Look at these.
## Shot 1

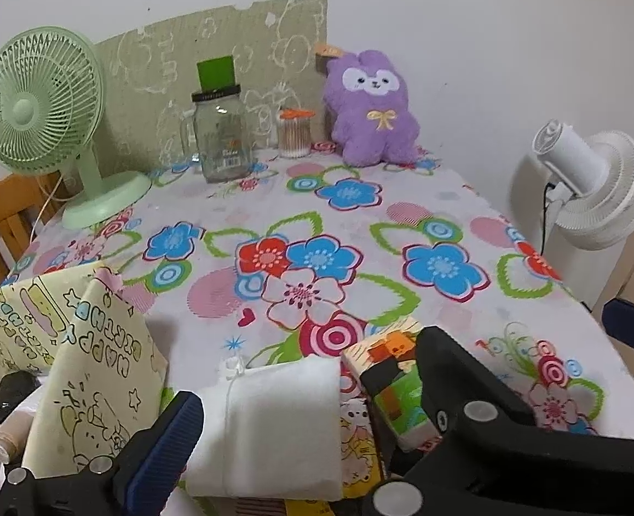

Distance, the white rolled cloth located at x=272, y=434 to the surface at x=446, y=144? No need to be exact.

I get 663mm.

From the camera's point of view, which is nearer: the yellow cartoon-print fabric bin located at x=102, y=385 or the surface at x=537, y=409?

The yellow cartoon-print fabric bin located at x=102, y=385, I think.

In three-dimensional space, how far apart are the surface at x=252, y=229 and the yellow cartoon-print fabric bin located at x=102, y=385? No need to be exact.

It comes to 251mm.

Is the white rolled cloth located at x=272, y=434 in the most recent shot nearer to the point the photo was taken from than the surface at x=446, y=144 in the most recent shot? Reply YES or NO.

YES

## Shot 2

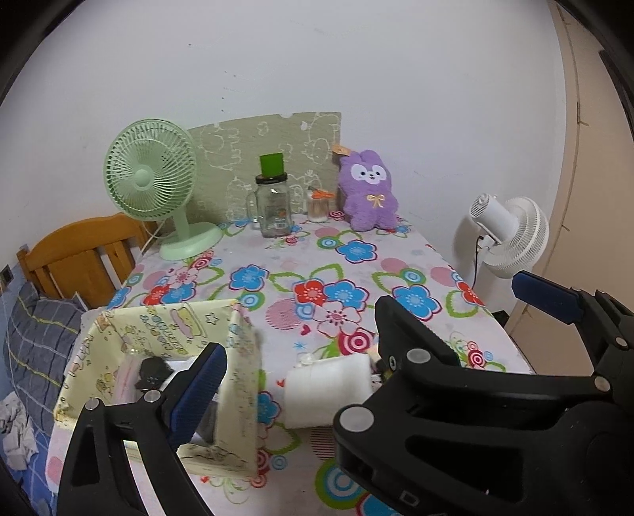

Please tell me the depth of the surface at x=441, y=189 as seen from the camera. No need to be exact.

That's 681mm.

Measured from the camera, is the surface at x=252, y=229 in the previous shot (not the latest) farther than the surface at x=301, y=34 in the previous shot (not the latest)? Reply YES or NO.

NO

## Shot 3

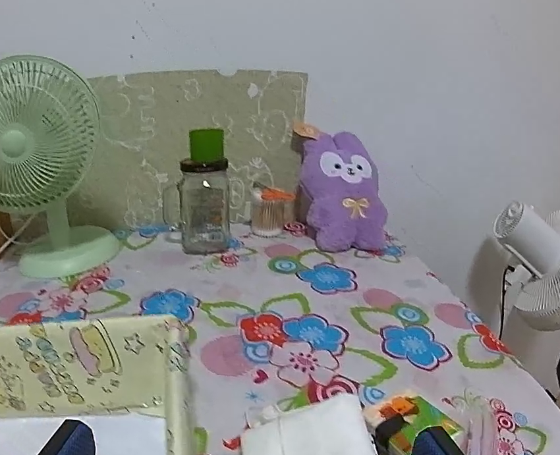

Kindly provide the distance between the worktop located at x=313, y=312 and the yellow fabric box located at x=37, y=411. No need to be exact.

They're about 319mm apart.

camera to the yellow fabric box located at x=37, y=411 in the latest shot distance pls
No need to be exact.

261mm, roughly.

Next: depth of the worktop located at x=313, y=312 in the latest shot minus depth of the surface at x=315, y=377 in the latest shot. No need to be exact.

It's 112mm deeper.

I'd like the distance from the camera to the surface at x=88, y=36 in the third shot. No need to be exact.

I'd estimate 589mm.

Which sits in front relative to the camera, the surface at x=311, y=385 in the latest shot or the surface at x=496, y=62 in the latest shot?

The surface at x=311, y=385 in the latest shot is closest.

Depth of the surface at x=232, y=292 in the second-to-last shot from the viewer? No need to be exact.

The depth is 392mm.

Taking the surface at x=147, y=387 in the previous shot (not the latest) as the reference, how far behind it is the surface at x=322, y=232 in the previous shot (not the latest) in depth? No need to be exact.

The surface at x=322, y=232 in the previous shot (not the latest) is 370mm farther back.

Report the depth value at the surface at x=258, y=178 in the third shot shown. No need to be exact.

Estimated at 741mm.

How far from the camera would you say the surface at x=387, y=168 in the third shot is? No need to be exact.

Estimated at 781mm.

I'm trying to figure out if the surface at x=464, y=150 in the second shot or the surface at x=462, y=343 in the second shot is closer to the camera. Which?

The surface at x=462, y=343 in the second shot is closer.

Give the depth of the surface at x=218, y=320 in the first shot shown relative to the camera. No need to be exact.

I'd say 255mm.

